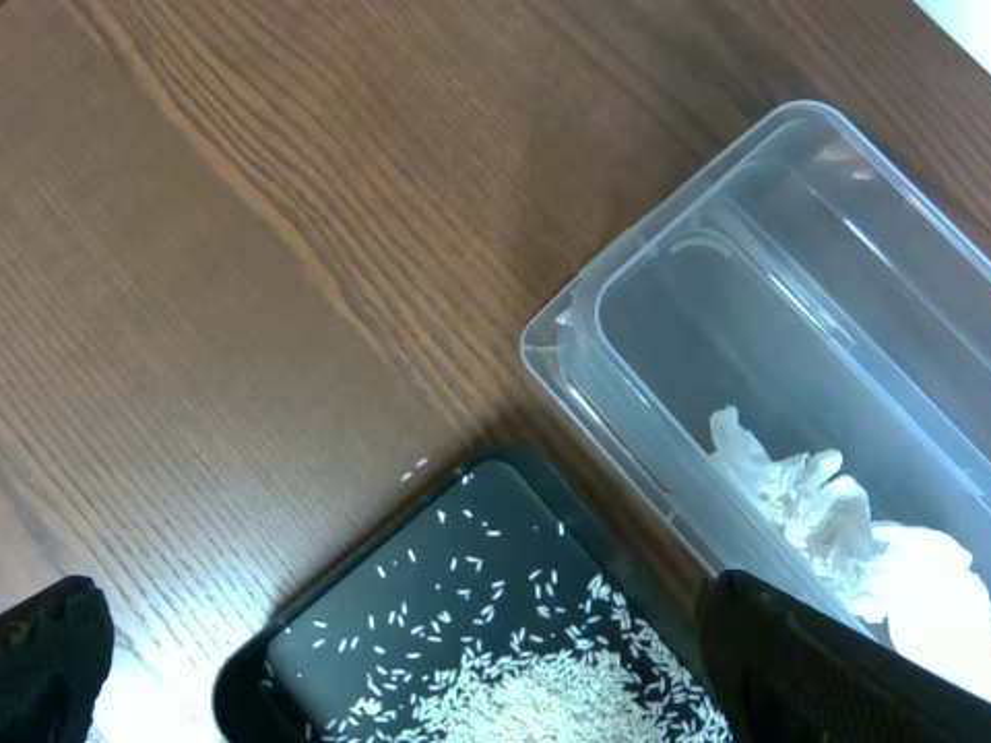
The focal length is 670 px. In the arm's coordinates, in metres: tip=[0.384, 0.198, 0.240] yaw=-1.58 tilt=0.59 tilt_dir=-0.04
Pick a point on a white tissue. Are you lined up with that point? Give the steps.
White tissue: pixel (892, 566)
Going straight down, the gripper lands at: (386, 502)
Offset right in the picture ≈ 0.227 m
Offset up in the picture ≈ -0.025 m
Picture right, in the arm's axes = (cos(yaw), sin(yaw)) = (cos(-1.58), sin(-1.58)) = (-0.009, -1.000)
Picture up, in the arm's axes = (-sin(yaw), cos(yaw)) = (1.000, -0.009)
Move = offset right × picture right + offset up × picture up = 0.227 × (-0.009, -1.000) + (-0.025) × (1.000, -0.009) = (-0.027, -0.227) m
Goal = tip + move = (0.384, 0.198) + (-0.027, -0.227) = (0.357, -0.029) m
Length of the move = √((-0.027)² + (-0.227)²) = 0.229 m
Lined up (within 0.02 m)? 0.229 ≥ 0.02, so no
